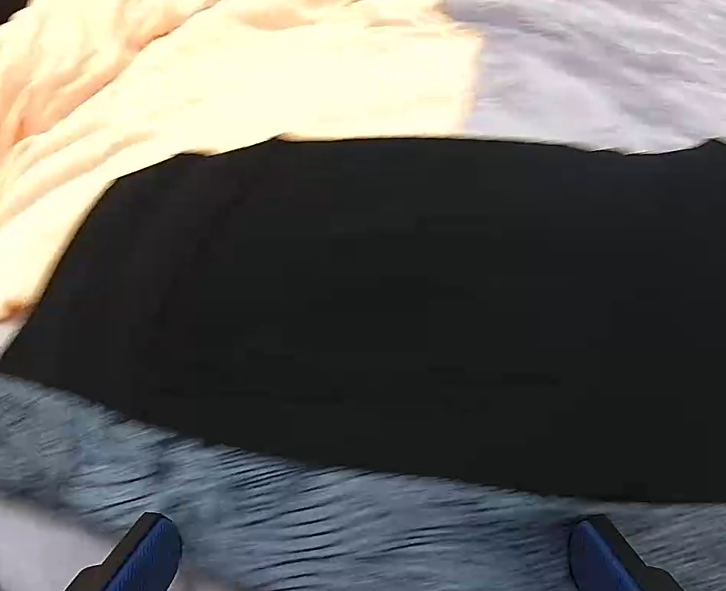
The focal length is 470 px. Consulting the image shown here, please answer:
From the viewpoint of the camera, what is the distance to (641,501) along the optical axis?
0.096 m

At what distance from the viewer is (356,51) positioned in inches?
13.43

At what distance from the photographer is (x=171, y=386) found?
14.1 cm

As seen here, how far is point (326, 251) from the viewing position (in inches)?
6.41

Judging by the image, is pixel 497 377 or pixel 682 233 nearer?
pixel 497 377

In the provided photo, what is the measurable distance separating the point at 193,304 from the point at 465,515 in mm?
114

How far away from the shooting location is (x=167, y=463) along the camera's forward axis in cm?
12.3

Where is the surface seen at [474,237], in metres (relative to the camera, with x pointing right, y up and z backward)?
(0.037, 0.020, -0.157)

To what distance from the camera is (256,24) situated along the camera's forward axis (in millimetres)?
420

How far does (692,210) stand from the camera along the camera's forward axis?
15.4cm

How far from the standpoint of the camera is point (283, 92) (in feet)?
1.020

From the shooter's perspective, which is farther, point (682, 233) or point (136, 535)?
point (682, 233)

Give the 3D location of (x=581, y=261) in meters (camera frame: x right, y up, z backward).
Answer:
(0.072, 0.014, -0.145)

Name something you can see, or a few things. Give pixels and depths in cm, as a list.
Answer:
- orange cloth (138,88): 37.6 cm

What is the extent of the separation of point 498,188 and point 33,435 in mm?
195

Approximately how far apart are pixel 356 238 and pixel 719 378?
0.129 metres

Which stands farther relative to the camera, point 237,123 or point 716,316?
point 237,123

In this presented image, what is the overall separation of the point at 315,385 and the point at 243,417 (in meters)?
0.023
